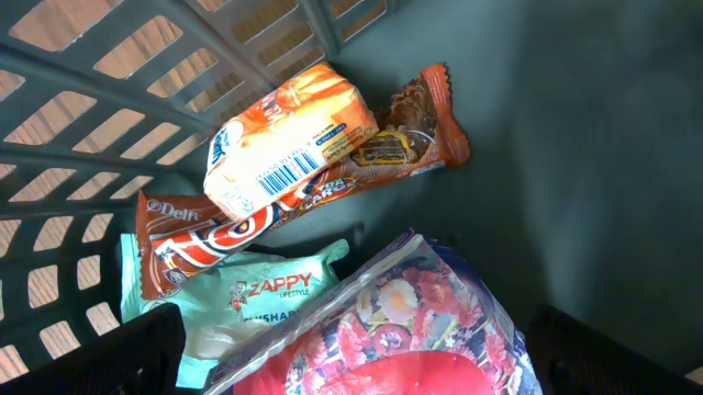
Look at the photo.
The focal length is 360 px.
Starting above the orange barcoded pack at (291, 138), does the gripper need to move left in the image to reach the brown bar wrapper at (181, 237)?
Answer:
yes
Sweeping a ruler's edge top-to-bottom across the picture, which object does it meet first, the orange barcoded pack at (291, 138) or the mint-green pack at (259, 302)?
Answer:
the orange barcoded pack
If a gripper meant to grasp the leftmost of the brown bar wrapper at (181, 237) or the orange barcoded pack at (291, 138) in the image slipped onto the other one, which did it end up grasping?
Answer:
the orange barcoded pack
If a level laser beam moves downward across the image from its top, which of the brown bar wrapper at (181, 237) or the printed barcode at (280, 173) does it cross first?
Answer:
the printed barcode
